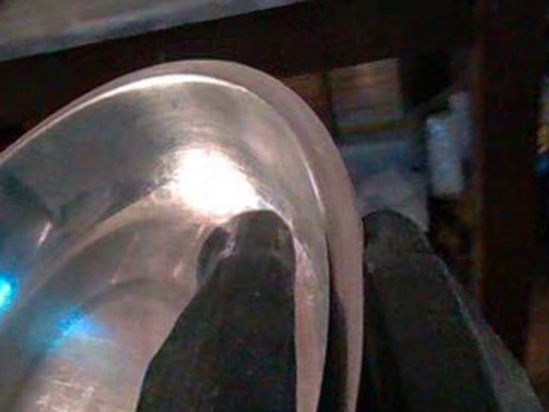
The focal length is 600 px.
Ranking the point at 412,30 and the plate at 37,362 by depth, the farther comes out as the point at 412,30.
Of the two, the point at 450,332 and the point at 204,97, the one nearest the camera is the point at 450,332.
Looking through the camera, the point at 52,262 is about 18.0 cm away.
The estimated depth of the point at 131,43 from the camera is 55.0 cm.
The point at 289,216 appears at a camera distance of 12.2 cm.
